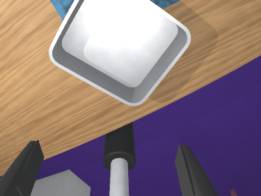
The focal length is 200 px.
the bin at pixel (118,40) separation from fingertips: 28.4cm
